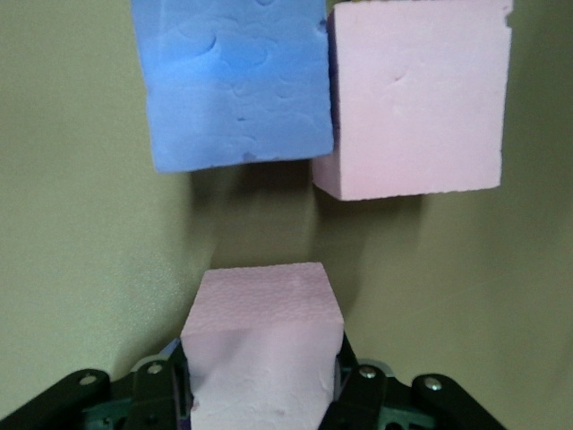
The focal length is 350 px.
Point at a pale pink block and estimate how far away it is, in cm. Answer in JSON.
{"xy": [261, 336], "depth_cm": 12.3}
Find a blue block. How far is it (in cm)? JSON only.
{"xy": [235, 69], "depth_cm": 11.0}
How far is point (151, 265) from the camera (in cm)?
17.8
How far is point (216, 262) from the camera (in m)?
0.181
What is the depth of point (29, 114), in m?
0.158
